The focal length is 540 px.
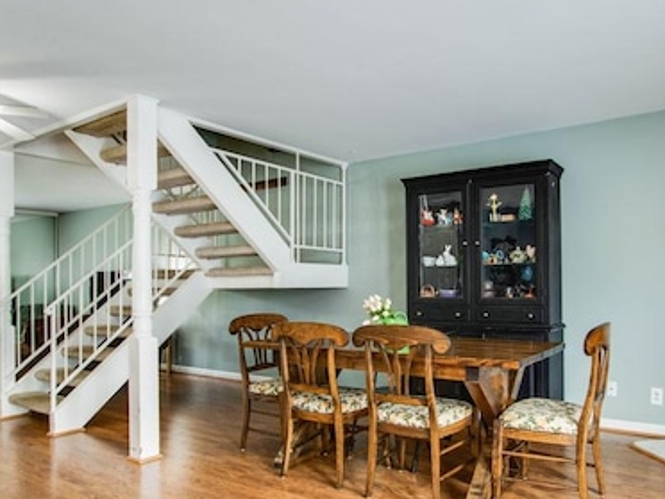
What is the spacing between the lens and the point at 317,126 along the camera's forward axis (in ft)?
14.1

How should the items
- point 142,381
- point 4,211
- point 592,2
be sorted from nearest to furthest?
1. point 592,2
2. point 142,381
3. point 4,211

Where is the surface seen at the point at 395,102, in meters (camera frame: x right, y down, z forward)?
(0.45, -0.99, 3.72)

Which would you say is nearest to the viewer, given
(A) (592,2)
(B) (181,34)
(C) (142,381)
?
(A) (592,2)

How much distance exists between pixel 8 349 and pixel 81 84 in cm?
266

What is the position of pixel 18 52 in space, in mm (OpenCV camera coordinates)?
(-1619, -1020, 3093)

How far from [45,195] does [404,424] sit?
23.2 ft

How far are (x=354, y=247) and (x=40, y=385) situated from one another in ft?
10.2

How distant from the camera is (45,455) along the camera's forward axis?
3.71m

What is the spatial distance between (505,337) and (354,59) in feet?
7.33

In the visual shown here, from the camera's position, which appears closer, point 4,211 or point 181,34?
point 181,34

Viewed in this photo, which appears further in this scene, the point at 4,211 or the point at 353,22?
the point at 4,211

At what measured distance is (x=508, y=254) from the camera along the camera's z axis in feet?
13.2

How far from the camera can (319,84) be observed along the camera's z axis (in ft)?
11.3

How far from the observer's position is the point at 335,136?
460 centimetres

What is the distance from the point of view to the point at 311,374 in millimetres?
3035

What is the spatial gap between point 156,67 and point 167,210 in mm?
1758

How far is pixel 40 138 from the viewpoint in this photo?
483 centimetres

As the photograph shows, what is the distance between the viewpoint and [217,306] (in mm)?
6679

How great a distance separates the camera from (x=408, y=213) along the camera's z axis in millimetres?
4503

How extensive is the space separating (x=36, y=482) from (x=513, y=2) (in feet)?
11.6

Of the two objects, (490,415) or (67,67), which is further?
(67,67)

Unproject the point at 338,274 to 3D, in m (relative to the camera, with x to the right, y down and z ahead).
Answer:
(0.08, 0.25, 5.25)
